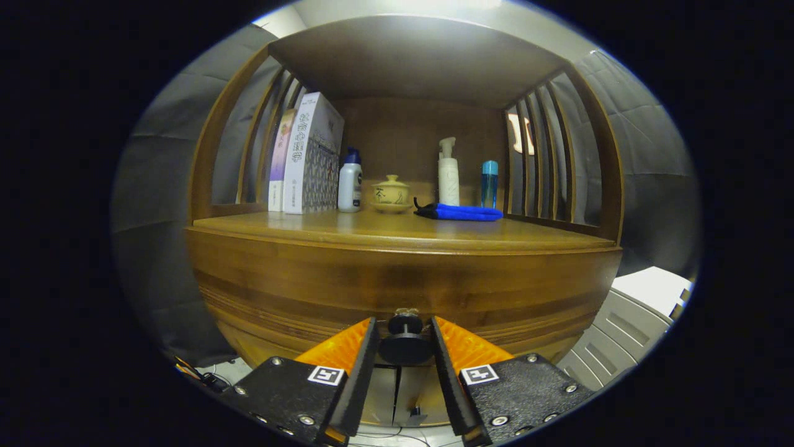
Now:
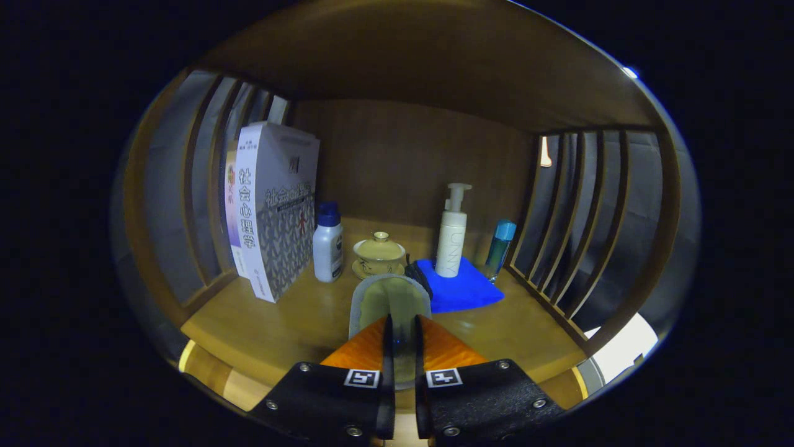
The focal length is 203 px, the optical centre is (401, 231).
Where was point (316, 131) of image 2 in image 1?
[342, 115]
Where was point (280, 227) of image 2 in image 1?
[317, 159]
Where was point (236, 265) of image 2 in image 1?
[269, 194]
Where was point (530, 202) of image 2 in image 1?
[510, 159]
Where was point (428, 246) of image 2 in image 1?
[432, 196]
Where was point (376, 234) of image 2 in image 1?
[388, 177]
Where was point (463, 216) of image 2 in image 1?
[454, 160]
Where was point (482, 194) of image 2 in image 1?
[469, 154]
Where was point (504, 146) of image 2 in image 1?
[479, 122]
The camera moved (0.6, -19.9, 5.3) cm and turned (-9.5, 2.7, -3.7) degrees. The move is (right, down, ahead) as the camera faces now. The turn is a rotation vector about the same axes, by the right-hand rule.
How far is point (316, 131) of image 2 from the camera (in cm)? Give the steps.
In image 1: (342, 115)
Lens distortion: too large to triangulate
Depth by eye ≈ 32.4 cm
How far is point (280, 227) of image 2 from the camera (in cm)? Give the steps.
In image 1: (317, 159)
Lens distortion: too large to triangulate
Depth by eye ≈ 22.7 cm
